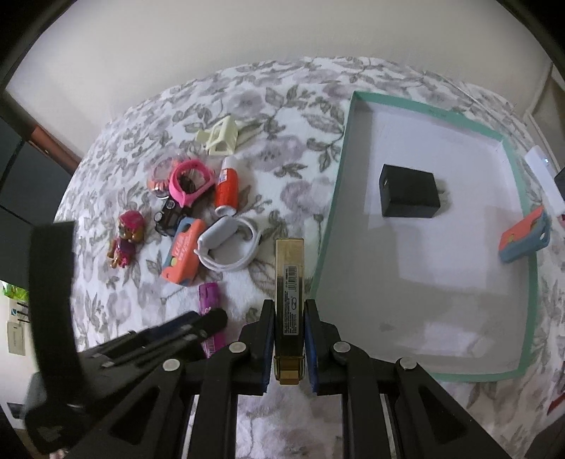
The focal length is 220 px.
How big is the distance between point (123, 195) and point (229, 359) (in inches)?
14.07

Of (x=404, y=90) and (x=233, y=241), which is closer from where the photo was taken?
(x=233, y=241)

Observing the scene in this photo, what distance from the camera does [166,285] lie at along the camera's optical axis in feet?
0.709

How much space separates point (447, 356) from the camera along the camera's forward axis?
0.134 meters

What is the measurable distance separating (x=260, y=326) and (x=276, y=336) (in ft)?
0.055

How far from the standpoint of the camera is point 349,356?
0.243 ft

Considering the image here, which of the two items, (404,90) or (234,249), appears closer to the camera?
(234,249)

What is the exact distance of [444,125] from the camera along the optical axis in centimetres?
19.6

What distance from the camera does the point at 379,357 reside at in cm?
15.1

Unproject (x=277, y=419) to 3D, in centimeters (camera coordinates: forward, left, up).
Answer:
(15.0, 0.8, -15.3)

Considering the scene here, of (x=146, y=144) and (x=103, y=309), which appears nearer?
(x=103, y=309)

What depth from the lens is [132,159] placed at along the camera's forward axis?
0.327 m

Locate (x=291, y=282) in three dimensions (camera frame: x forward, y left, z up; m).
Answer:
(0.112, -0.003, -0.018)

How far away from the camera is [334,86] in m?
0.255

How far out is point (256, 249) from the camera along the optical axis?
0.198 meters

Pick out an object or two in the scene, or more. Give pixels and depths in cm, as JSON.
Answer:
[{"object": "gold rectangular box", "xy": [290, 290], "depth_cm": 11.1}, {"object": "black cube", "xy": [410, 196], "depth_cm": 15.5}, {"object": "teal-rimmed white tray", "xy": [334, 219], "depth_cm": 19.4}]

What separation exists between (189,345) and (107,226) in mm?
324

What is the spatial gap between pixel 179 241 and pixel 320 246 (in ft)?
0.461
